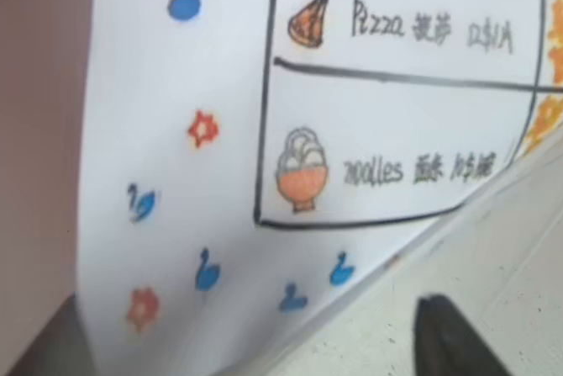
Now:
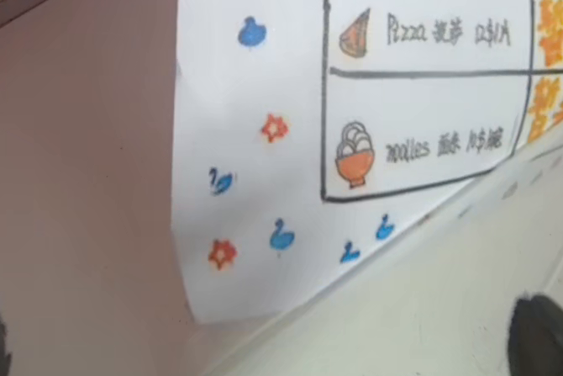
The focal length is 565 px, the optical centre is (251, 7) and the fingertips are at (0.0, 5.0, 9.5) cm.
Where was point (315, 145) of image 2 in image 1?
[251, 152]
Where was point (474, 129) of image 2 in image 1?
[461, 153]
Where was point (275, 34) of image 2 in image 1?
[211, 8]
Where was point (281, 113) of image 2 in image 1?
[213, 110]
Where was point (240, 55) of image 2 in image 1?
[168, 30]
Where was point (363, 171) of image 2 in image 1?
[312, 191]
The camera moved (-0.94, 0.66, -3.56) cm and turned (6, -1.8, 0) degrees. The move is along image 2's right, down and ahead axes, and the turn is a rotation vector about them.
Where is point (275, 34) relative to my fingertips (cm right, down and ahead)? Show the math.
In image 1: (211, 8)
Lens distortion: small
Corrected for the turn = (211, 8) rotated by (-6, 1.8, 0) degrees = (229, 67)
Shift in x = 229 - 275 = -46 px
Pixels from centre = 229 - 251 = -22 px
Depth = (focal length * move right - pixels from centre * move ahead) / shift = (565 * (-0.94) - (-22) * (-3.56)) / (-46) = (-531.1 - 78.32) / (-46) = -609.42 / (-46) = 13.2 cm
Right of the camera = (x - centre x) * depth / focal length = (275 - 251) * 13.2 / 565 = 0.6 cm
Down from the camera = (y - centre y) * depth / focal length = (34 - 7) * 13.2 / 565 = 0.6 cm
From the fingertips = (right, down, depth) - fingertips = (0.6, 0.6, 13.2) - (0.0, 5.0, 9.5) = (0.6, -4.4, 3.7) cm
Between the fingers? no
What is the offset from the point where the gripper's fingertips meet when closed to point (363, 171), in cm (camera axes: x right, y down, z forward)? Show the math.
In image 1: (312, 191)
Lens distortion: small
Corrected for the turn = (312, 191) rotated by (-6, 1.8, 0) degrees = (333, 260)
Shift in y = 260 - 171 = 89 px
Pixels from centre = 260 - 7 = 253 px
Depth = (focal length * move down - pixels from centre * move ahead) / shift = (565 * 0.66 - 253 * (-3.56)) / 89 = (372.9 - (-900.68)) / 89 = 1273.58 / 89 = 14.3 cm
Right of the camera ≈ 2.8 cm
Down from the camera ≈ 3.9 cm
From the fingertips = (right, down, depth) - fingertips = (2.8, 3.9, 14.3) - (0.0, 5.0, 9.5) = (2.8, -1.1, 4.8) cm
Between the fingers? no
